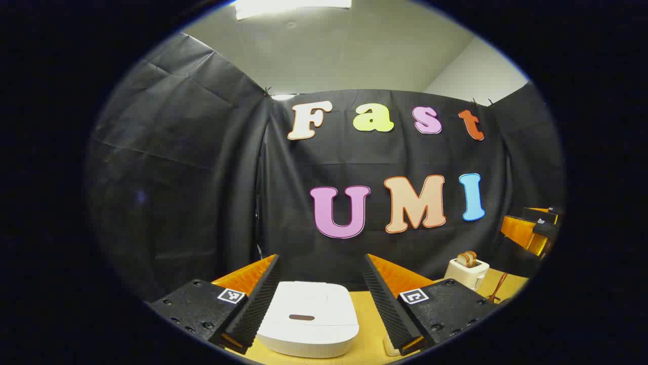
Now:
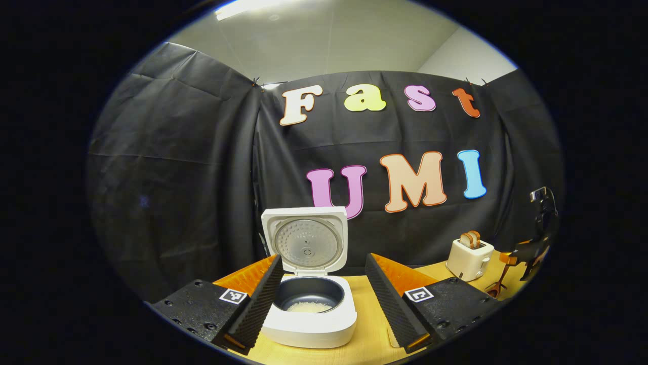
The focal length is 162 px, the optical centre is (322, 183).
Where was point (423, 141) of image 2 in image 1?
[428, 164]
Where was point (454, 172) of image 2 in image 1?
[455, 195]
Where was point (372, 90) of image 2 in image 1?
[381, 110]
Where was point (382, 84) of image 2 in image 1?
[391, 104]
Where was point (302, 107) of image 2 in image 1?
[311, 123]
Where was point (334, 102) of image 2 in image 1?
[343, 120]
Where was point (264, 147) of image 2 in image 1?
[270, 159]
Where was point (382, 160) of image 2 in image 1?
[387, 182]
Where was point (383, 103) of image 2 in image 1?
[391, 124]
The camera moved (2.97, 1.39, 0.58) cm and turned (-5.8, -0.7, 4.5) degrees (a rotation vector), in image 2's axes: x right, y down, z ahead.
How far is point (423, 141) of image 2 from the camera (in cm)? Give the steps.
In image 1: (428, 164)
Lens distortion: too large to triangulate
Estimated depth ≈ 66.3 cm
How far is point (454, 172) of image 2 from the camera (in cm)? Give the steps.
In image 1: (455, 195)
Lens distortion: too large to triangulate
Estimated depth ≈ 61.4 cm
